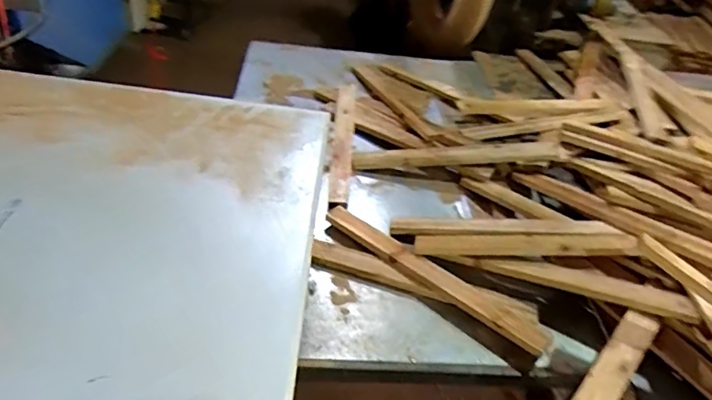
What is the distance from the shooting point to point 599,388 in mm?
786

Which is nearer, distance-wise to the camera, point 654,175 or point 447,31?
point 654,175

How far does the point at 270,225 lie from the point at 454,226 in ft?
1.567

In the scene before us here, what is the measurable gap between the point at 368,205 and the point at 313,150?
32.8 cm

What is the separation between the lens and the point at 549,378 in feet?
2.907

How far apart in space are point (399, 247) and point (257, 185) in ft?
1.194

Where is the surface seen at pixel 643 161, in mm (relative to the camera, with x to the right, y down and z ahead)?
(682, -92, 1231)

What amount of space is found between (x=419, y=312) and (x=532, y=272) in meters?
0.233

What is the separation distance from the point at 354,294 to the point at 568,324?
426 millimetres

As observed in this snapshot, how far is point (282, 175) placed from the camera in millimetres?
821

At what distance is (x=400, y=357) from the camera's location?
0.881 meters

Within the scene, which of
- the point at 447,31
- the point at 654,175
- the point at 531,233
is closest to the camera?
the point at 531,233

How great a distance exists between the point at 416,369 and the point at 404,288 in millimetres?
170

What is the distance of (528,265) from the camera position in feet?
3.285

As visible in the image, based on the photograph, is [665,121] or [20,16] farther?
[665,121]

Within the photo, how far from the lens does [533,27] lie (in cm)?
204.3

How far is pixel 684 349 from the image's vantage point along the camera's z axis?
2.985 feet

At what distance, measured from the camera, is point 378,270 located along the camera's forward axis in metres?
1.003

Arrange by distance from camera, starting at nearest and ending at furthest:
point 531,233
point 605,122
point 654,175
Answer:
point 531,233
point 654,175
point 605,122

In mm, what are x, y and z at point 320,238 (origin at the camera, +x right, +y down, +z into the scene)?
(-70, 78, 1041)

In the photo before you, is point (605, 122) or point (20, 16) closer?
point (20, 16)

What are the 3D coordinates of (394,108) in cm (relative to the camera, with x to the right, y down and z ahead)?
(11.4, -27.4, 155.0)

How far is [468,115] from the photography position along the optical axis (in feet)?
4.935
